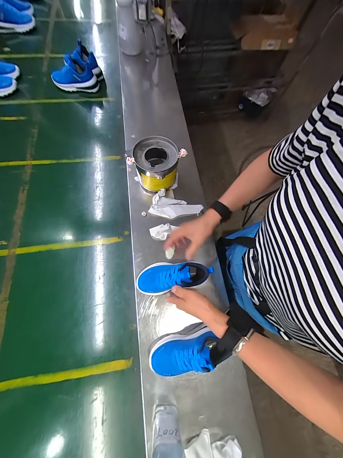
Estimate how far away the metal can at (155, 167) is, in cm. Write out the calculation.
Endpoints: (155, 135), (155, 193)
Real size ≈ 19.5 cm
Apparent size = 193 - 135 = 58 px
Focal length ≈ 160 px
Depth = focal length * real size / apparent size = 160 * 19.5 / 58 = 53.8 cm
